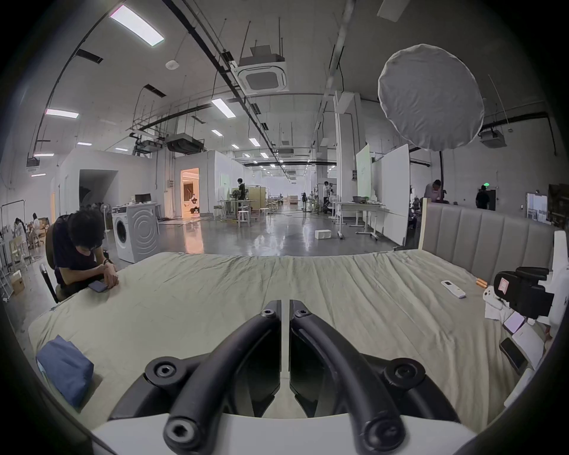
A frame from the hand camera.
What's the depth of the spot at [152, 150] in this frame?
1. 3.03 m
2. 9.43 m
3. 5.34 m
3.
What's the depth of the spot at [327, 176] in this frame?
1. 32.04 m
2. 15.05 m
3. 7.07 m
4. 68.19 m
3.
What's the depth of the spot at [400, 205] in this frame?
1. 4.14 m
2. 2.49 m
2.
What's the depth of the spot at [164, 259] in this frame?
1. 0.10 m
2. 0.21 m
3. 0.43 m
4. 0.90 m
4.
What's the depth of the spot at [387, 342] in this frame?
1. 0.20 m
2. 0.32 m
2.
